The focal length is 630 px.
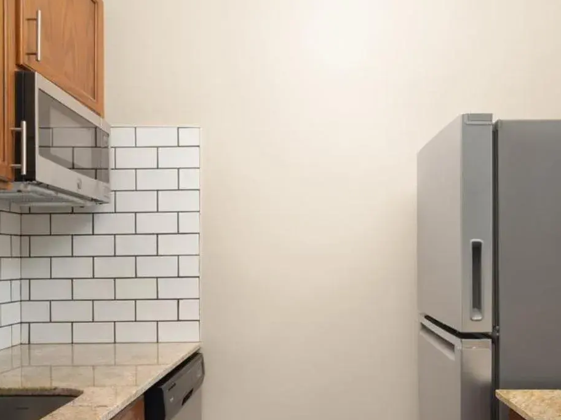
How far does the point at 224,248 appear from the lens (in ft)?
8.11

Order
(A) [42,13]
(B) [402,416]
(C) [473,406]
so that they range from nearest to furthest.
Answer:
(C) [473,406]
(A) [42,13]
(B) [402,416]

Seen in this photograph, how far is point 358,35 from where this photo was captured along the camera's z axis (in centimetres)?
253

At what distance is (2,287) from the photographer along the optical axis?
233 cm

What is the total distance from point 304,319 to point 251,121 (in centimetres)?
81

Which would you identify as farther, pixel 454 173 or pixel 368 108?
pixel 368 108

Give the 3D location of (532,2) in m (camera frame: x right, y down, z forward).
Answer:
(0.99, -0.80, 2.51)

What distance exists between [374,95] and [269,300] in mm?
901

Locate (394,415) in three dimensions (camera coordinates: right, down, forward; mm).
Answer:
(450, 810, 2366)

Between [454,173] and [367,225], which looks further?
[367,225]

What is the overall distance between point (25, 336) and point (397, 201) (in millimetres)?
1544

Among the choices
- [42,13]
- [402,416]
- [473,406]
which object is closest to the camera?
[473,406]

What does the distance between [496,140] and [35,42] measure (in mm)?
1269

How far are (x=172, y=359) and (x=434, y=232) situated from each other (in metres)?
0.93

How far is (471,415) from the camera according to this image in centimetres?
154

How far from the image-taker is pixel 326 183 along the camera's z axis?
8.12ft

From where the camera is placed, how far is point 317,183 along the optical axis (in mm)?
2479

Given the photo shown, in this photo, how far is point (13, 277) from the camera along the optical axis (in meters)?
2.42

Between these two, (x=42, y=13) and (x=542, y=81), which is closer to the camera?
(x=42, y=13)

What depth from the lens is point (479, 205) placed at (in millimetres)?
1593

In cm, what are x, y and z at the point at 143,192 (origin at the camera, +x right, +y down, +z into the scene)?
(-53, -6, 250)

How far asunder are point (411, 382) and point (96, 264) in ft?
4.31

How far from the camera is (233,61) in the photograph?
8.36 feet
